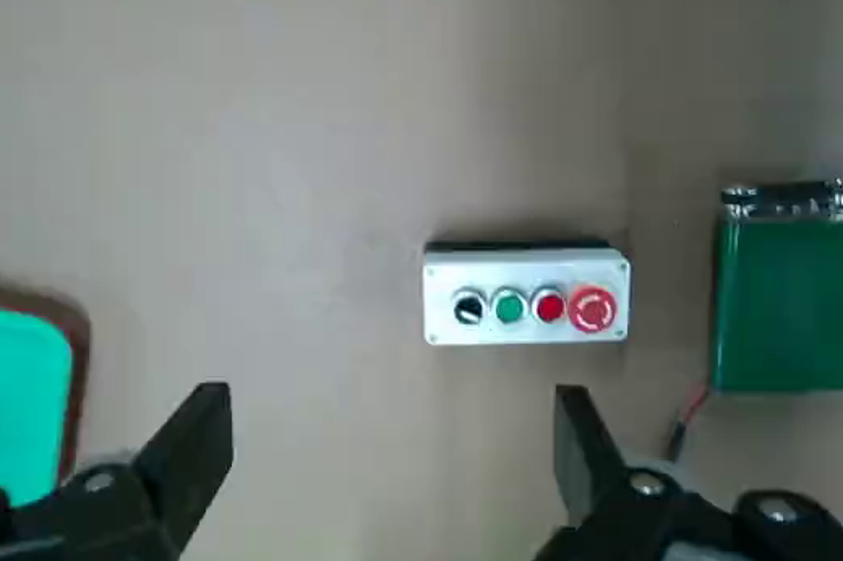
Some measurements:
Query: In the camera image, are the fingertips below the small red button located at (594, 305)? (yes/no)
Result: yes
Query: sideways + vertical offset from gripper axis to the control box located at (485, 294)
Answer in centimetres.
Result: right: 4.9, down: 7.5
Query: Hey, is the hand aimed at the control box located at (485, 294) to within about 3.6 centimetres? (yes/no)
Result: no
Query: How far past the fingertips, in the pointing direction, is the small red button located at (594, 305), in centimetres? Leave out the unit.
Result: 34.4
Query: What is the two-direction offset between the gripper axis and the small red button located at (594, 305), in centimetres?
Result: right: 13.5, down: 8.0
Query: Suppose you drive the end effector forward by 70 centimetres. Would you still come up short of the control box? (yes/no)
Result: no
